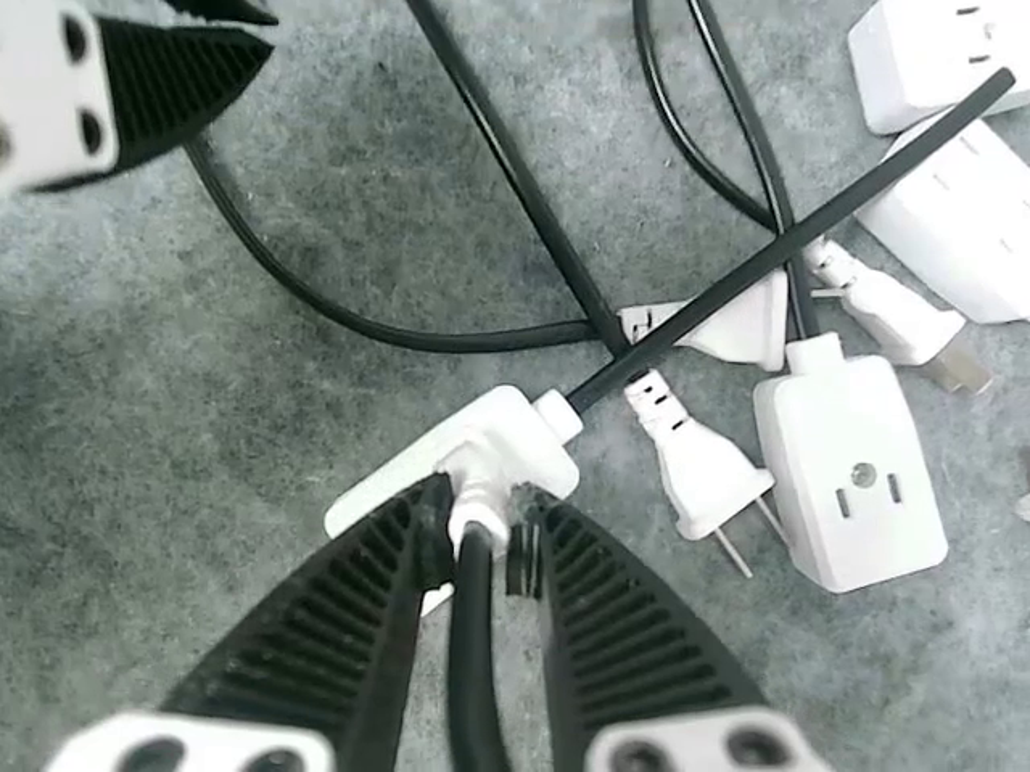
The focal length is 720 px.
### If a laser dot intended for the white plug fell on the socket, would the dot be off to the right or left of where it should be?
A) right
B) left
A) right

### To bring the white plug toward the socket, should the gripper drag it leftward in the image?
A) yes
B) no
B) no

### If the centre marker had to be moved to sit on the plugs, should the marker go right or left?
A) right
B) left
A) right

